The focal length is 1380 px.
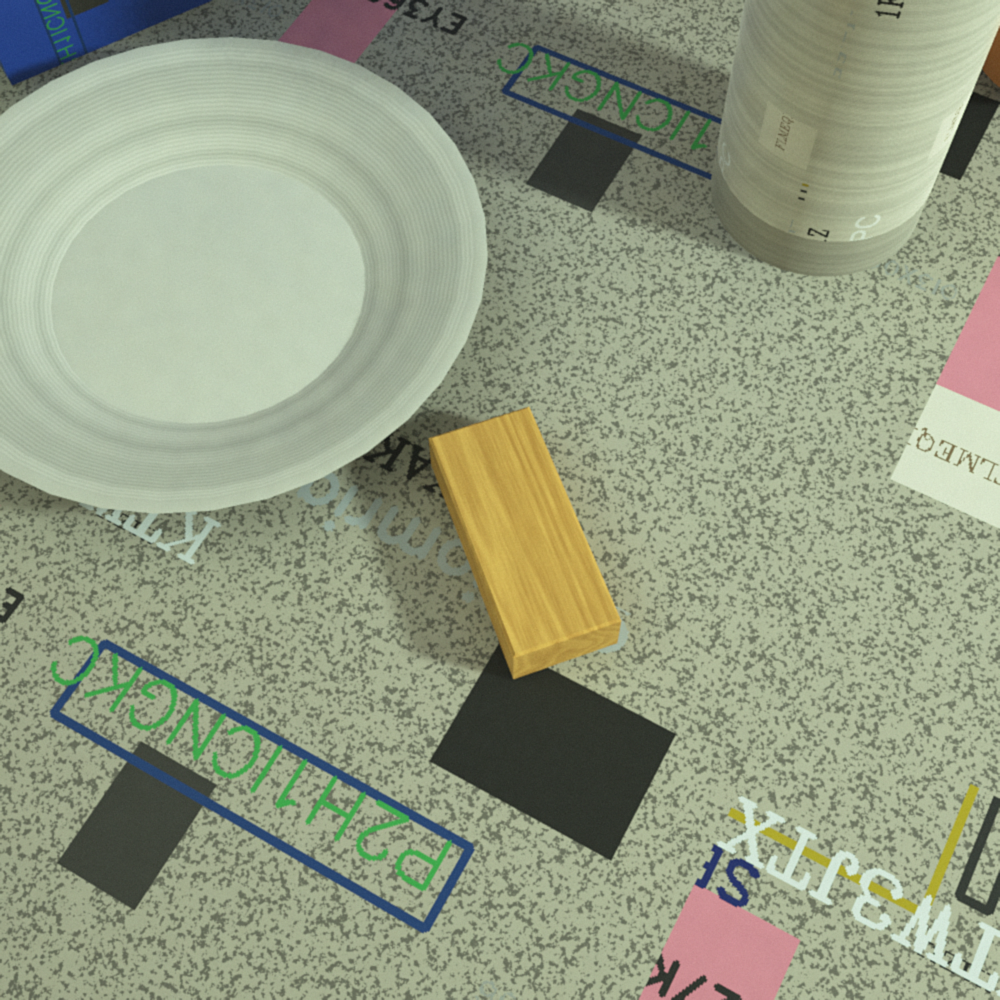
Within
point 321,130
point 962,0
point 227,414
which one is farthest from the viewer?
point 321,130

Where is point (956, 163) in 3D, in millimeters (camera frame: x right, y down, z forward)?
(126, -93, 380)

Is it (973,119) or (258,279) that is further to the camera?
(973,119)

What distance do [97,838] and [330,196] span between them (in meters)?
0.176

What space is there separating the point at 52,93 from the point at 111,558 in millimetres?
133

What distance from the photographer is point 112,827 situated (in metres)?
0.299

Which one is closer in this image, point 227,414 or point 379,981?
point 379,981

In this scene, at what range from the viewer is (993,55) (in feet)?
1.220

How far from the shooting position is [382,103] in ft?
1.210

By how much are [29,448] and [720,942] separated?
0.191m

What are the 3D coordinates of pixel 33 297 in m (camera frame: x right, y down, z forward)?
(-0.120, -0.052, 0.355)

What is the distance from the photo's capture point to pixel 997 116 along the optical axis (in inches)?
15.25

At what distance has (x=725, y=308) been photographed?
35.9 cm

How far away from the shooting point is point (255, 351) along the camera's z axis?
35.0 centimetres

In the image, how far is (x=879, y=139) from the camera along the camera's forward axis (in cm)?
31.6

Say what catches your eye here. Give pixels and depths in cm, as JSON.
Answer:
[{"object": "block", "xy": [523, 542], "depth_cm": 31.3}]

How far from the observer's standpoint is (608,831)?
0.298m

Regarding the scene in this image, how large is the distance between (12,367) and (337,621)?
0.342 ft
